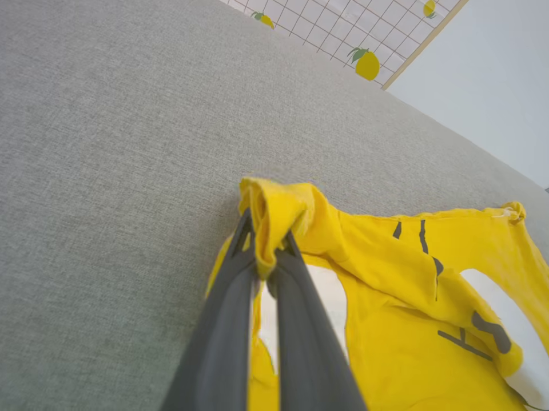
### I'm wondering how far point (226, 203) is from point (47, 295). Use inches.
4.0

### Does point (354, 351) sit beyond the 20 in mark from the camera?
no

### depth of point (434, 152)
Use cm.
35.5

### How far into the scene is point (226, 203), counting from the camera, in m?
0.177

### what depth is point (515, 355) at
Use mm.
206

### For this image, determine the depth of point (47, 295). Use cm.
11.7

